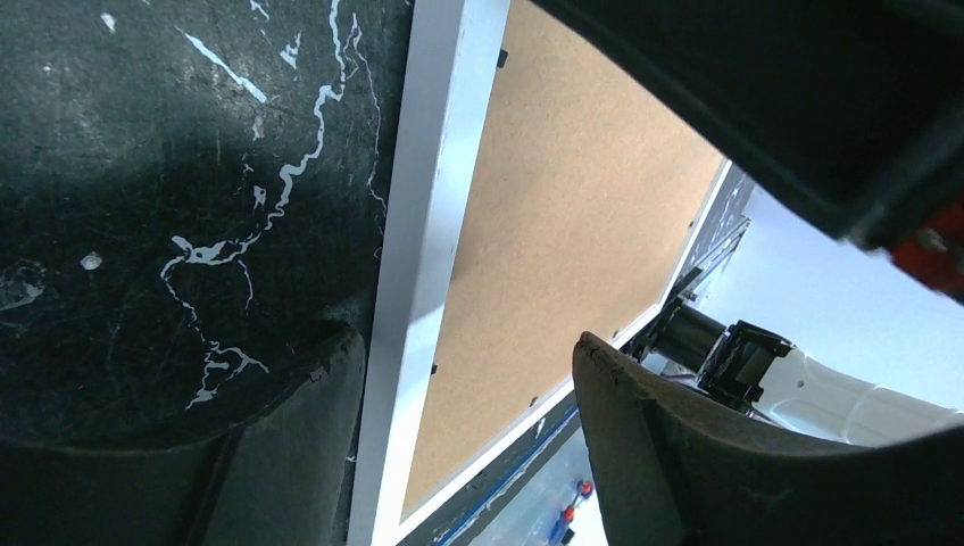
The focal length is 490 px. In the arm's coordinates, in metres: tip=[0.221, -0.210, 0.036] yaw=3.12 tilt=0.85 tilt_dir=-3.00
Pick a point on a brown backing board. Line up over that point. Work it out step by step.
Brown backing board: at (593, 179)
Spot straight below the gripper: (440, 319)
Offset right in the picture ≈ 0.102 m
Offset up in the picture ≈ 0.001 m
Picture right, in the arm's axes = (cos(yaw), sin(yaw)) = (cos(3.12), sin(3.12)) = (-1.000, 0.022)
Picture up, in the arm's axes = (-sin(yaw), cos(yaw)) = (-0.022, -1.000)
Move = offset right × picture right + offset up × picture up = 0.102 × (-1.000, 0.022) + 0.001 × (-0.022, -1.000) = (-0.102, 0.001) m
Target = tip + move = (0.221, -0.210) + (-0.102, 0.001) = (0.119, -0.209) m
Length of the move = √((-0.102)² + 0.001²) = 0.102 m
Lined up before moving (within 0.02 m)? 0.102 ≥ 0.02, so no
